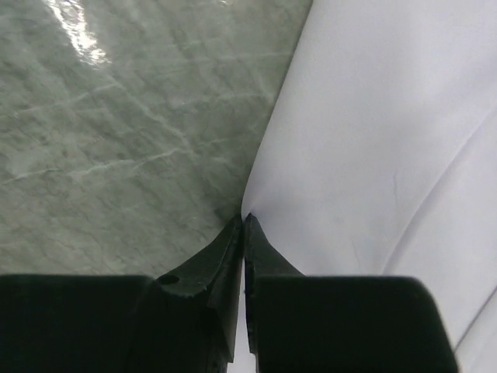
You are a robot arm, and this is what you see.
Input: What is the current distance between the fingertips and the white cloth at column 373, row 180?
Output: From the end effector fingertips to the white cloth at column 373, row 180 it is 2.7in.
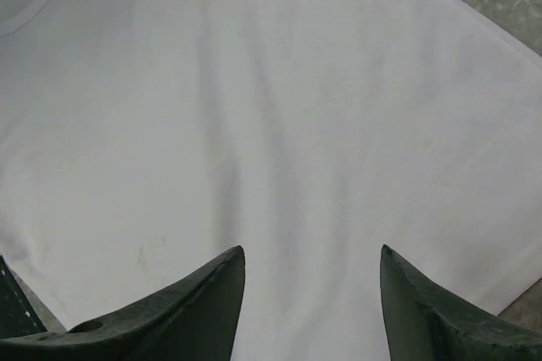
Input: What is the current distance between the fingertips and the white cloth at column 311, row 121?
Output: From the end effector fingertips to the white cloth at column 311, row 121 it is 6.8in.
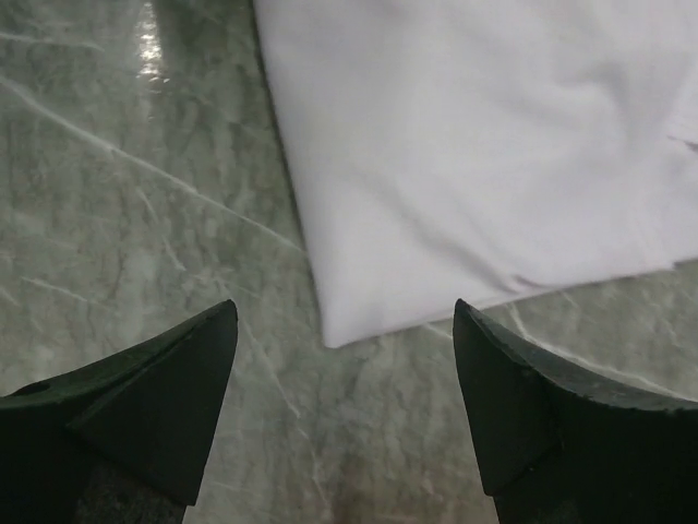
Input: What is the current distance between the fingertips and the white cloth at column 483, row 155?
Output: From the end effector fingertips to the white cloth at column 483, row 155 it is 5.1in.
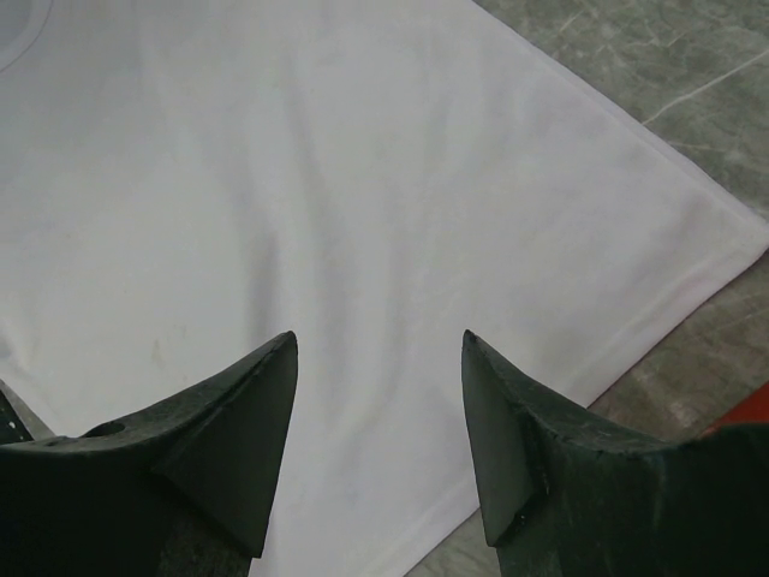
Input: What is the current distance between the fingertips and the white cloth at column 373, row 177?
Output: From the end effector fingertips to the white cloth at column 373, row 177 it is 7.1in.
